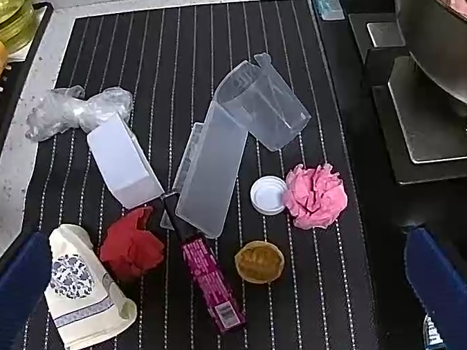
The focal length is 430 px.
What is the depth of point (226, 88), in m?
0.367
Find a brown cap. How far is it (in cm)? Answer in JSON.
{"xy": [259, 262], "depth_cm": 31.3}
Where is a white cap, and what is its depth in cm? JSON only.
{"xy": [269, 194], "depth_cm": 35.1}
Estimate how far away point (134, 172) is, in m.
0.330
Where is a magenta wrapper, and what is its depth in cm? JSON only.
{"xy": [212, 286], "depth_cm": 29.2}
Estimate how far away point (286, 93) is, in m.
0.365
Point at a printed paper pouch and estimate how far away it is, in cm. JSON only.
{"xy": [84, 297], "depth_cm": 30.4}
